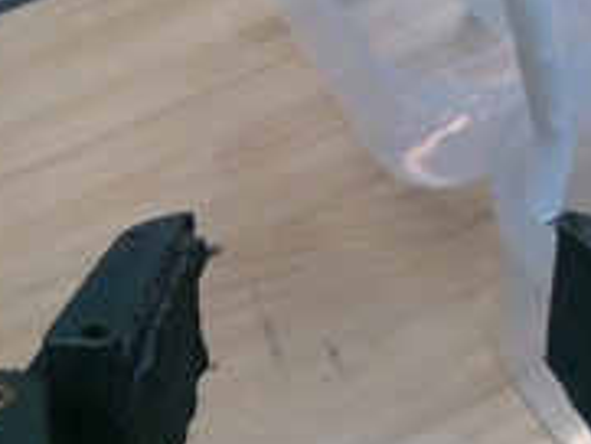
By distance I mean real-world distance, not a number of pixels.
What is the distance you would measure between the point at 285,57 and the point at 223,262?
0.413 ft

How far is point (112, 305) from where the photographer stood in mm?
78

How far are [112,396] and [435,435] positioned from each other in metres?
0.199

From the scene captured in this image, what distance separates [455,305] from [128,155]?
6.94 inches

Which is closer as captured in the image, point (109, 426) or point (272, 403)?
point (109, 426)

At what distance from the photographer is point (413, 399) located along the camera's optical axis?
25.8cm

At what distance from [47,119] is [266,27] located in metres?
0.127

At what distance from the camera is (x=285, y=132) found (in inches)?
13.52

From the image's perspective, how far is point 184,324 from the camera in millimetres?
92

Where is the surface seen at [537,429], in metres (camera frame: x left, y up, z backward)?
(-0.084, -0.072, -0.244)

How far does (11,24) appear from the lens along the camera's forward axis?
16.91 inches

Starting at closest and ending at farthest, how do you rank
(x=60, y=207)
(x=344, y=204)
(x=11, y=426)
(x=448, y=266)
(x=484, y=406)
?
1. (x=11, y=426)
2. (x=484, y=406)
3. (x=448, y=266)
4. (x=344, y=204)
5. (x=60, y=207)

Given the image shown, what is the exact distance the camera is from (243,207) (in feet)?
1.056

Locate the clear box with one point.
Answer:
(527, 177)

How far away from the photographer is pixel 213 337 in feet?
0.939

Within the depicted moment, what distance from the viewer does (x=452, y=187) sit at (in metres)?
0.281

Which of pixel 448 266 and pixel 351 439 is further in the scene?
pixel 448 266

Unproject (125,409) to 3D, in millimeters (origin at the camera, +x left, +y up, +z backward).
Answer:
(17, -19, -72)
